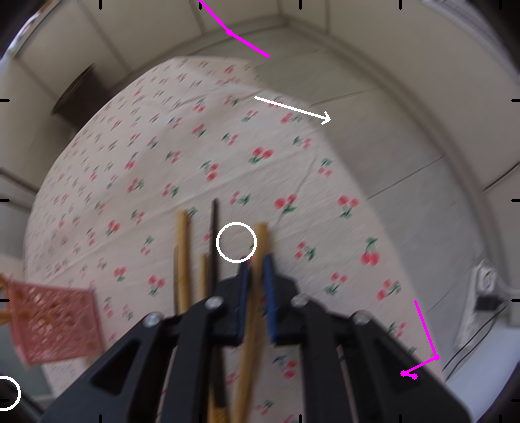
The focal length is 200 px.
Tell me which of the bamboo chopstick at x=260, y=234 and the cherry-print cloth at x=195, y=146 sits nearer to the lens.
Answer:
bamboo chopstick
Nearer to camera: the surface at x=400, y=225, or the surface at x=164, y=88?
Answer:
surface at x=164, y=88
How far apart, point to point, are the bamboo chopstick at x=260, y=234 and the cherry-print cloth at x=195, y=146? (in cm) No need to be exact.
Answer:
10
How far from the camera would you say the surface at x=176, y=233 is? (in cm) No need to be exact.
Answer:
14
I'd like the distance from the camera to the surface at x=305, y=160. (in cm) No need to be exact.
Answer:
14
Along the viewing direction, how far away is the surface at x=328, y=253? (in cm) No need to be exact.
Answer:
12
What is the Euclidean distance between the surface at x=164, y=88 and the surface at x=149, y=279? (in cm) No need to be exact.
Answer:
23
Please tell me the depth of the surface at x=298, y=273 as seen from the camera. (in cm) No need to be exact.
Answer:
12
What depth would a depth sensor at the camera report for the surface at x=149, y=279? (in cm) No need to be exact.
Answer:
13
